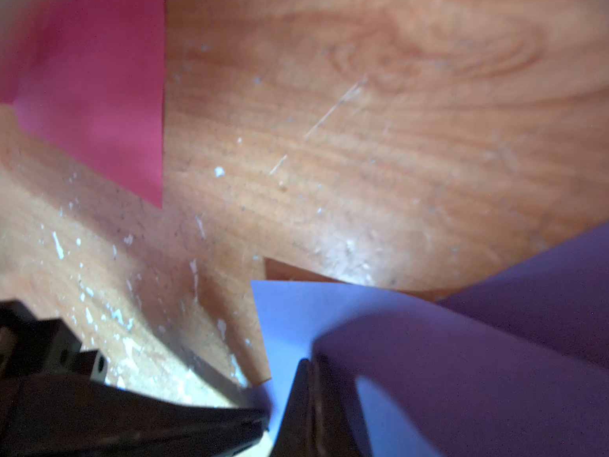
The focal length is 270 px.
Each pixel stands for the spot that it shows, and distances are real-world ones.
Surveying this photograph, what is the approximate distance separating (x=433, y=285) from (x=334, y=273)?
0.029 metres

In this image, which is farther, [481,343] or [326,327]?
[326,327]

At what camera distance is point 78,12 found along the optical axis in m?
0.126

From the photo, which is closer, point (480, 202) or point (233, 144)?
point (480, 202)

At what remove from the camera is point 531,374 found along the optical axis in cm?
6.2

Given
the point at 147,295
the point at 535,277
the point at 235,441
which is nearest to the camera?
the point at 535,277

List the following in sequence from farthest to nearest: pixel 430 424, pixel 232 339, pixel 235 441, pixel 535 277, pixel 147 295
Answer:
1. pixel 147 295
2. pixel 232 339
3. pixel 235 441
4. pixel 430 424
5. pixel 535 277

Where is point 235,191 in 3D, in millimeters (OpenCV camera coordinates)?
(-26, -13, 101)

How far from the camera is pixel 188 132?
107mm

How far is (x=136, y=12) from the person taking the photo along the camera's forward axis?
0.348 ft

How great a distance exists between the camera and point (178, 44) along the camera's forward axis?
0.099m

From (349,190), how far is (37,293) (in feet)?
1.066

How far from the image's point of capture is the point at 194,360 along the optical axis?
14.3cm

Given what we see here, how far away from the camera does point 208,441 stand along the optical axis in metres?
0.098

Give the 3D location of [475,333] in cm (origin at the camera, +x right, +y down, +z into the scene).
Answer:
(4.4, 2.5, 6.7)

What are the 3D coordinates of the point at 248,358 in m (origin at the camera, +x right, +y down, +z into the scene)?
(-0.025, 0.053, 0.120)

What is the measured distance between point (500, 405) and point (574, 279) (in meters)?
0.035

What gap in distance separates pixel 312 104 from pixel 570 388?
9.1cm

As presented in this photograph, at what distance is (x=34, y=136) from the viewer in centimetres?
18.3

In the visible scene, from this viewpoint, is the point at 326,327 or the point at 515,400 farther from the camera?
the point at 326,327

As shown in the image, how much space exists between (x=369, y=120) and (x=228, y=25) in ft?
0.187

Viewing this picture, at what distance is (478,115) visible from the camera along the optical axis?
0.058 metres
